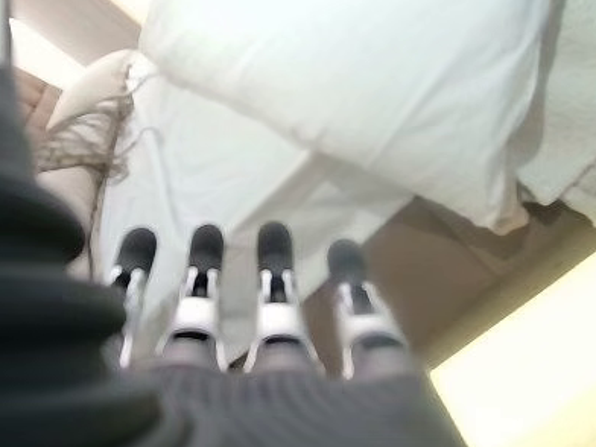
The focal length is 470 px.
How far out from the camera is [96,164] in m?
1.33

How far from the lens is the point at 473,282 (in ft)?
2.20

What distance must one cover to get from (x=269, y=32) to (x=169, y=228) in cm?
38.8

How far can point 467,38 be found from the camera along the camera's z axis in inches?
21.79

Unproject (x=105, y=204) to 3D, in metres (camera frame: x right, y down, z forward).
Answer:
(-0.501, -0.049, 1.197)

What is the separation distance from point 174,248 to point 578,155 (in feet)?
1.91

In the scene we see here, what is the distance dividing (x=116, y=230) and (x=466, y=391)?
28.47 inches

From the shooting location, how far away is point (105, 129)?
56.81 inches

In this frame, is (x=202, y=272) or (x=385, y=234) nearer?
(x=202, y=272)

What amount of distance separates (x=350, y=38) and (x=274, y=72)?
0.410 ft

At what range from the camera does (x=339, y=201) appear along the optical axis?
75.3 centimetres

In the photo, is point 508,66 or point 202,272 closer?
point 202,272

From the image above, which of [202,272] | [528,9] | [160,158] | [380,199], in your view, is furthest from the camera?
[160,158]

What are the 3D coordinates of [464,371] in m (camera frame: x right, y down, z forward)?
(0.225, 0.201, 0.754)

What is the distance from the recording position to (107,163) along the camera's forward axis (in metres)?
1.33

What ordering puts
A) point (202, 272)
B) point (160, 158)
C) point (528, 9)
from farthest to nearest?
1. point (160, 158)
2. point (528, 9)
3. point (202, 272)

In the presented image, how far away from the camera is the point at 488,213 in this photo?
1.942 ft

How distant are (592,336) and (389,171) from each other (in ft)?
1.30

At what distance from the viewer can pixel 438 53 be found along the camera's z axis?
56.4 cm

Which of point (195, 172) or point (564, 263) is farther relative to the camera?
point (195, 172)

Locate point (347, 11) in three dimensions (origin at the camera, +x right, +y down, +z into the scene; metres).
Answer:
(0.066, -0.286, 0.636)

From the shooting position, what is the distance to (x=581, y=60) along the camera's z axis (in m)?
0.60

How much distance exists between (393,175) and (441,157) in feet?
0.21
